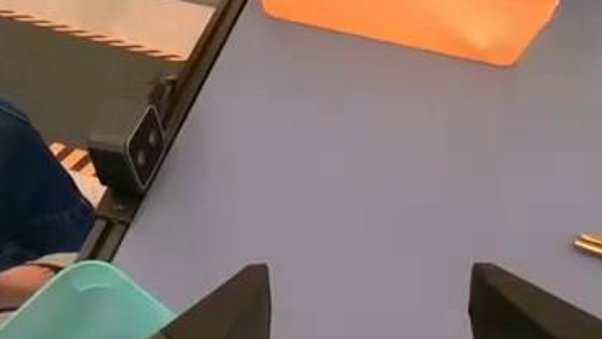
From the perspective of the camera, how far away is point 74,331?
270 mm

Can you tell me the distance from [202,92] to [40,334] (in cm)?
23.3

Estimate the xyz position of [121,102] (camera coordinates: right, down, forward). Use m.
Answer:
(-0.113, -0.042, 0.338)

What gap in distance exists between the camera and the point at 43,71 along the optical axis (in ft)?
5.129

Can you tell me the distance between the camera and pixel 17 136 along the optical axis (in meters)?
0.533

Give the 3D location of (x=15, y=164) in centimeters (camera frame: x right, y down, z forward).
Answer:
(-28.6, -0.4, 53.4)

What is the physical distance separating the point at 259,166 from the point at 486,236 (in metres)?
0.168

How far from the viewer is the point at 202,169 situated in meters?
0.379

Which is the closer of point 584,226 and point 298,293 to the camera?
point 298,293

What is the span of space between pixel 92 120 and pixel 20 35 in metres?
0.456

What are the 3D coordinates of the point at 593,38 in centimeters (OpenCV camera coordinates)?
(28.6, -12.8, 51.6)

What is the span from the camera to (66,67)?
5.182 ft

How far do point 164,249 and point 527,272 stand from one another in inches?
9.43

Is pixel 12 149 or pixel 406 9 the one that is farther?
pixel 12 149

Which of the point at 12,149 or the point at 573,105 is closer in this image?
the point at 573,105

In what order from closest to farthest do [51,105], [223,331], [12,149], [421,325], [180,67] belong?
[223,331], [421,325], [180,67], [12,149], [51,105]

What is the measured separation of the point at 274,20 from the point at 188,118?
0.143 m

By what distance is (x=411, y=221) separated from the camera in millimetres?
362

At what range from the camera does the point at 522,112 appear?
0.442 meters

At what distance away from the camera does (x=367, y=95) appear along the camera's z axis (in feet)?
1.446

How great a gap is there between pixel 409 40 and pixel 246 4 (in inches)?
6.15

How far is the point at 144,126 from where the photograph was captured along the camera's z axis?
0.335 meters

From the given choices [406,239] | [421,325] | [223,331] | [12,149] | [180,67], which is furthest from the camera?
[12,149]
